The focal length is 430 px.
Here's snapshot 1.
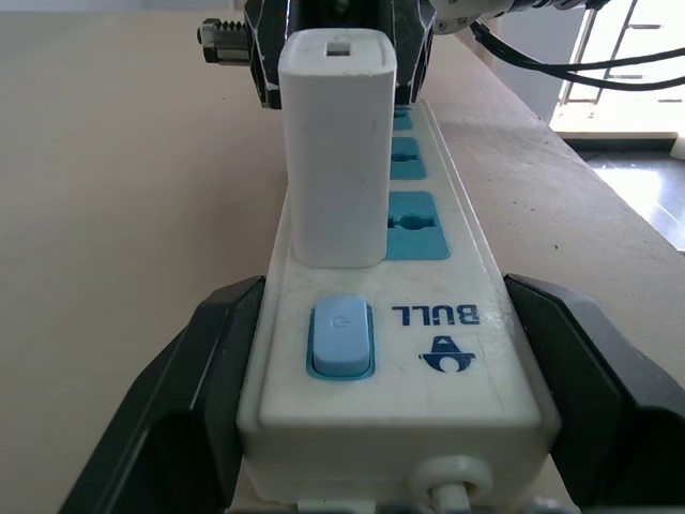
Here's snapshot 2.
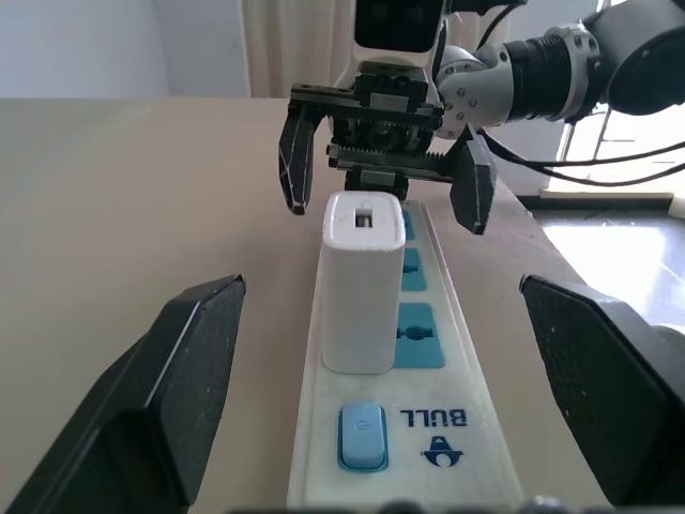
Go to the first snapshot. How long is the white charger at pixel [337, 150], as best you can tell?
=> I'd guess 55mm.
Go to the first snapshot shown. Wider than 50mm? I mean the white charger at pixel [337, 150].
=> No.
